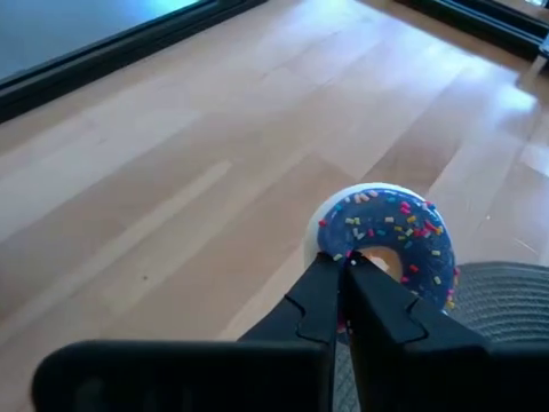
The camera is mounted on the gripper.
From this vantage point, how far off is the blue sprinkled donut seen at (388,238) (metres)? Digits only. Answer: 0.105
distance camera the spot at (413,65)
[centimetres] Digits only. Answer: 40.3
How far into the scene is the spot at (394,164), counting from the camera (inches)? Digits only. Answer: 12.0
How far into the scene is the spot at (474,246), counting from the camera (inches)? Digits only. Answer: 10.1
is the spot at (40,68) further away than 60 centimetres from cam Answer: Nope.
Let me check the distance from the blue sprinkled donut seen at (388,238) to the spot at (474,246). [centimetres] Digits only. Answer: 19.0
